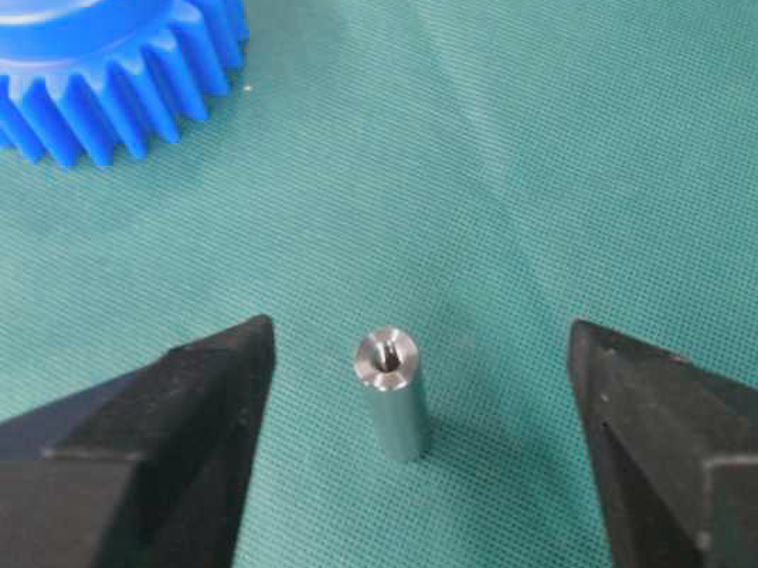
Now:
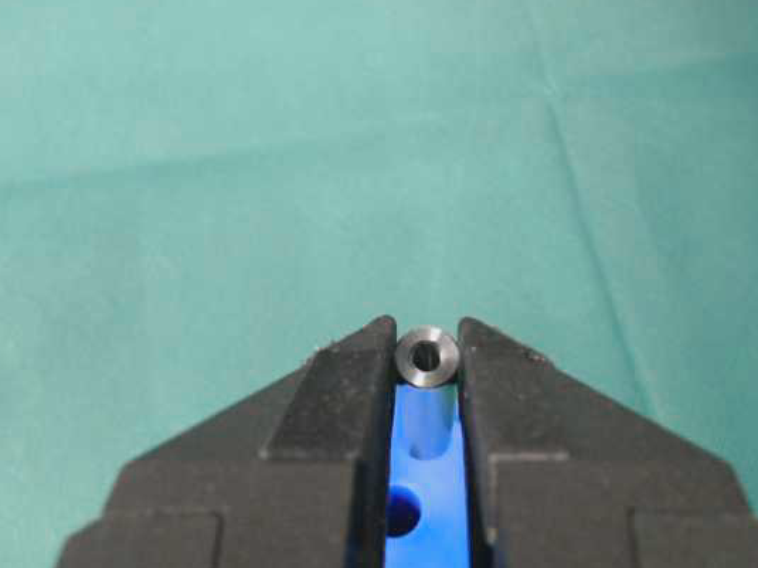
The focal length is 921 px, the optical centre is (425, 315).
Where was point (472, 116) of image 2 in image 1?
out of view
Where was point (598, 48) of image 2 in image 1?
out of view
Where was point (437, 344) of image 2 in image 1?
moved
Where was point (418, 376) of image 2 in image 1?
moved
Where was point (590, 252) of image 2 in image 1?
out of view
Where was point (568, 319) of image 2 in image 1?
out of view
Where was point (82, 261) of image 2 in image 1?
out of view
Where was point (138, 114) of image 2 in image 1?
out of view
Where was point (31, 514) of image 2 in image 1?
out of view
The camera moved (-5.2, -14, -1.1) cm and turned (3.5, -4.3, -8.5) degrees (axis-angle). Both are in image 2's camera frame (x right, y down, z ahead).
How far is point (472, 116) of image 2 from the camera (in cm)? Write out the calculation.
In image 1: out of view, so can't triangulate
Depth by eye ≈ 35.2 cm
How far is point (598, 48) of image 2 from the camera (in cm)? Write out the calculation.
In image 1: out of view, so can't triangulate
Depth by eye ≈ 36.5 cm
